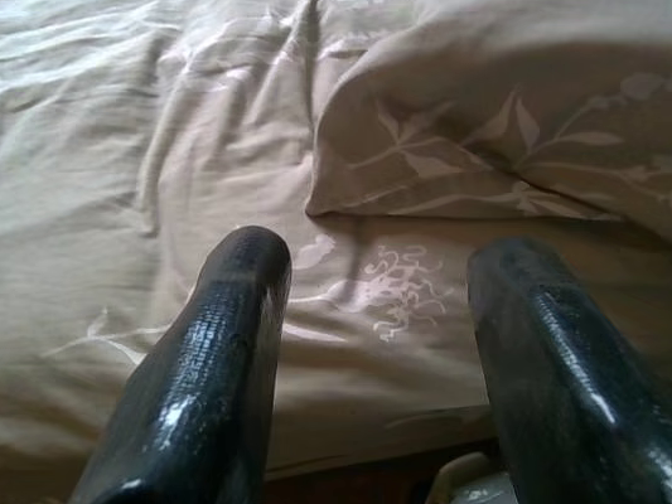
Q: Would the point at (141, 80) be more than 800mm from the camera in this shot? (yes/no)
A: no
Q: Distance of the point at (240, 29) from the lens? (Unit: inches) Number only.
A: 17.1
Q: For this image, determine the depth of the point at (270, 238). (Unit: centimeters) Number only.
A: 9.4
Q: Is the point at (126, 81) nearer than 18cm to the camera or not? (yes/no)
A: no
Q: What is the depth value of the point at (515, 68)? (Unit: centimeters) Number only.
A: 25.9
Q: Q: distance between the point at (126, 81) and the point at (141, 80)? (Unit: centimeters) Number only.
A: 1.4
